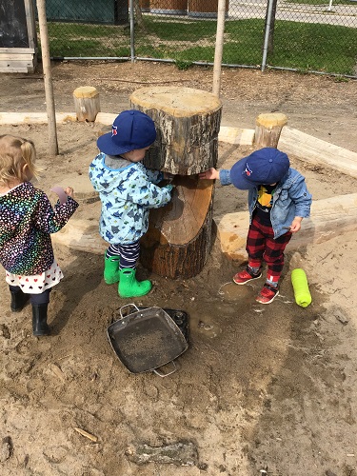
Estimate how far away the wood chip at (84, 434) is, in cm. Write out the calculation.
Edges: (74, 427), (98, 441)
Actual size ≈ 13.8 cm
Size in pixels = √((98 − 74)² + (441 − 427)²) = 28 px
Focal length ≈ 460 px
Distance from the camera = focal length × actual size / size in pixels = 460 × 13.8 / 28 = 226.7 cm
